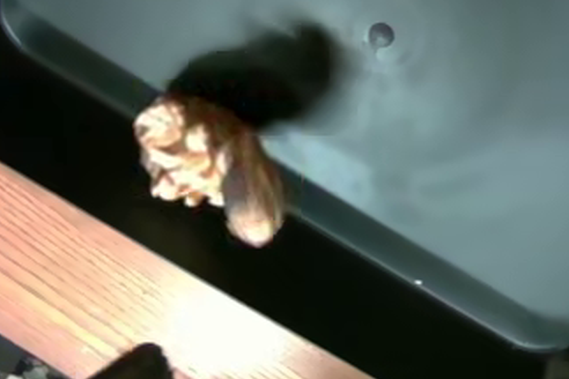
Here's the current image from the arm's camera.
Which direction in the image, down or up, should the shallow black tray seen at <552, 64> be moved toward the brown food chunk seen at <208, 170>?
down
In the frame, are the jaws right or left of the brown food chunk seen at <208, 170>?
right
Given that the brown food chunk seen at <208, 170> won't move, must the shallow black tray seen at <552, 64> go left or right to reach it?
left
Would a 5 centimetres advance along the gripper axis leave the fingertips short of the level of the shallow black tray seen at <552, 64>?
yes
